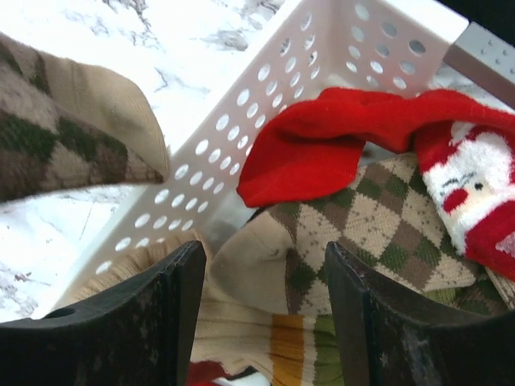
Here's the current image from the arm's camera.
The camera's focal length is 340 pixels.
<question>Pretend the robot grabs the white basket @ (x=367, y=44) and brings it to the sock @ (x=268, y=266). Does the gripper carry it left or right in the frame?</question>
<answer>left</answer>
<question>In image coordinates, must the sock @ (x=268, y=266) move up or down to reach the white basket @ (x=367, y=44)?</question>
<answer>up</answer>
